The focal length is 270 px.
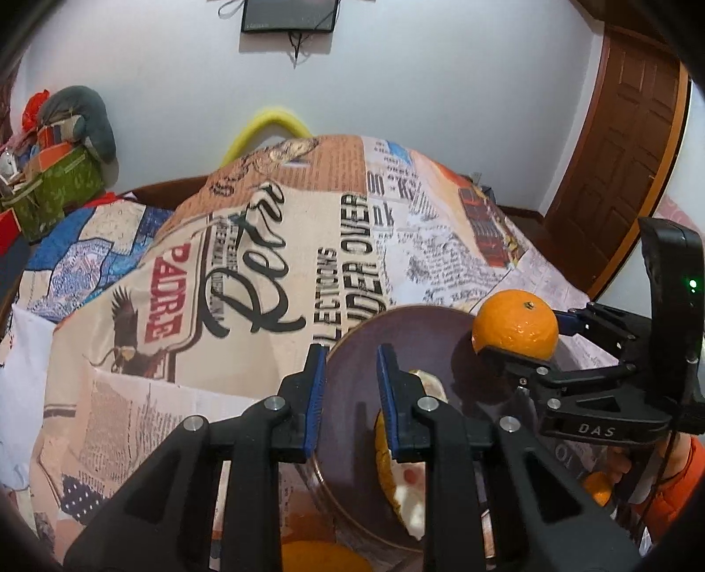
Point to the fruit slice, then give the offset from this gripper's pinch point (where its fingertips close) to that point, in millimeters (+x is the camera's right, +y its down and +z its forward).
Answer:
(408, 480), offset (31, 75, -10)

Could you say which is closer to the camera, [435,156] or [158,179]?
[158,179]

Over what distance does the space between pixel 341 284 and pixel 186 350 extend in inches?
6.47

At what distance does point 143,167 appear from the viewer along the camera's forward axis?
994 millimetres

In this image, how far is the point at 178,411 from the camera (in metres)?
0.135

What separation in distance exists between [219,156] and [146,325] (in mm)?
1250

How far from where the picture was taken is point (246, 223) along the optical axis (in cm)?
30.8

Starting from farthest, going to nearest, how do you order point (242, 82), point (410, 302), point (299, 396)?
point (242, 82), point (410, 302), point (299, 396)

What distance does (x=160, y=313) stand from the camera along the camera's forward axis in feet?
0.645

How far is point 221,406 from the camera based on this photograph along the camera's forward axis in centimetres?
14.7

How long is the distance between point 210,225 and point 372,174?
0.291 m

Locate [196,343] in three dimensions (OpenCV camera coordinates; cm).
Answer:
(-12.1, 4.6, 17.9)

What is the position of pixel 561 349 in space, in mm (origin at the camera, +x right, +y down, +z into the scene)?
(231, 73, 230)

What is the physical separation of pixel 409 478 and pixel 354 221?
0.324m

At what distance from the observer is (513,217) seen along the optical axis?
1.863m

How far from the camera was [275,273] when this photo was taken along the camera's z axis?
28.4cm

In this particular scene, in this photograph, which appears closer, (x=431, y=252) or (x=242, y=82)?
(x=431, y=252)

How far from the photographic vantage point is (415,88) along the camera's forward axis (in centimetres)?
109.4
